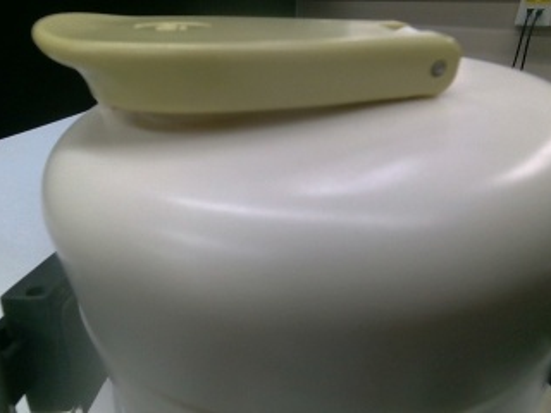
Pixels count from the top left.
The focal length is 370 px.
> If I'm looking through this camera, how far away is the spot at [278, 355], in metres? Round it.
0.05
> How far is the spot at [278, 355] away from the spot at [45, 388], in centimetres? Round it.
5
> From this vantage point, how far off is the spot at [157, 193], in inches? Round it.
2
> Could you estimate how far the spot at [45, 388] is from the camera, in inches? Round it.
3
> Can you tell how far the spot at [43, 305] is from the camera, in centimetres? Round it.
6
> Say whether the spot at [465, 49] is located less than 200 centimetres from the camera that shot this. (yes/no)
Yes.
